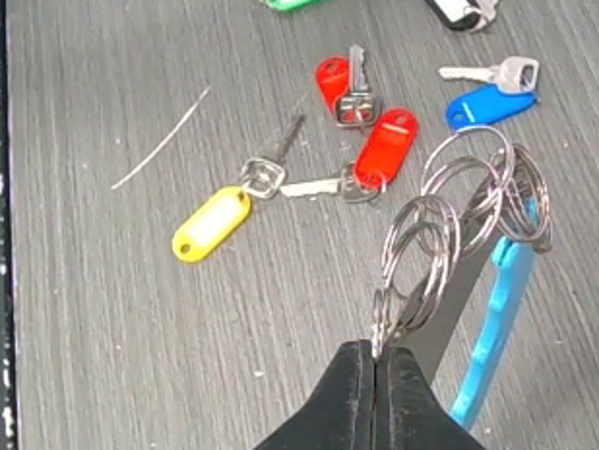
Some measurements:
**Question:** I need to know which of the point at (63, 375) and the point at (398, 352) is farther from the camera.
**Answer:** the point at (63, 375)

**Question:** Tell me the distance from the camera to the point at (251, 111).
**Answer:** roughly 0.436 m

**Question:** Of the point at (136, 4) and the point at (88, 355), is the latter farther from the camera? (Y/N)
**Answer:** N

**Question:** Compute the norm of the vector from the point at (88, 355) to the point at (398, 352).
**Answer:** roughly 0.295 m

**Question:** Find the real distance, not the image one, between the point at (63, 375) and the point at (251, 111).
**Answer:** roughly 0.172 m

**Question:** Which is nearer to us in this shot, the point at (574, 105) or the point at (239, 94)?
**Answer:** the point at (574, 105)

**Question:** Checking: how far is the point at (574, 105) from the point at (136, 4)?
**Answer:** roughly 0.278 m

